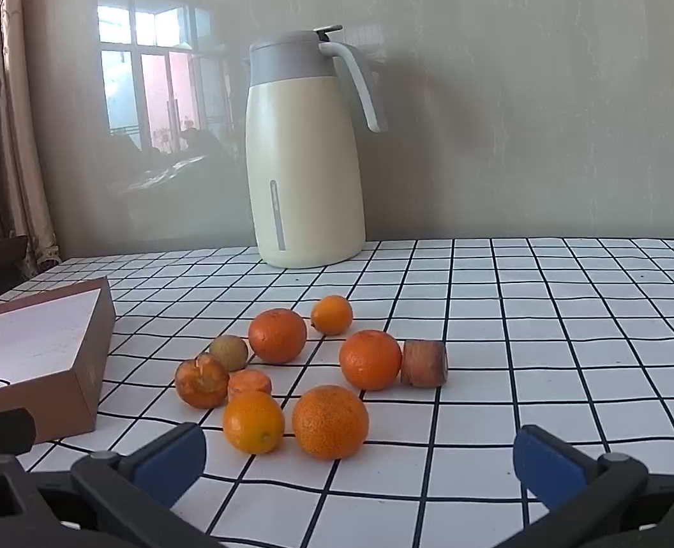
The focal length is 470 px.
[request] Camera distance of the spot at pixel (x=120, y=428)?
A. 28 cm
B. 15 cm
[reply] A
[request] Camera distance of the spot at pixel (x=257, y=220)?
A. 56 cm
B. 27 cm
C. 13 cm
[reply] A
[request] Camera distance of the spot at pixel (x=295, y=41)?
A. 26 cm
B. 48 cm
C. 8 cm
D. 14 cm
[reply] B
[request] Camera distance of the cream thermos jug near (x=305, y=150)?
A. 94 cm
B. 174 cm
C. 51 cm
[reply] C
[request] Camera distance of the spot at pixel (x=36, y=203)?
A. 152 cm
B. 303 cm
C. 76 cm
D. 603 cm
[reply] C
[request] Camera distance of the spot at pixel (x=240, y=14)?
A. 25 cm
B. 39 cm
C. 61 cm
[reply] C
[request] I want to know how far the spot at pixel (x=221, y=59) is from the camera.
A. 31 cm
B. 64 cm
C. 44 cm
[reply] B
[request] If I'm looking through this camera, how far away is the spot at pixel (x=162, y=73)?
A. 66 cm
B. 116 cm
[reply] A
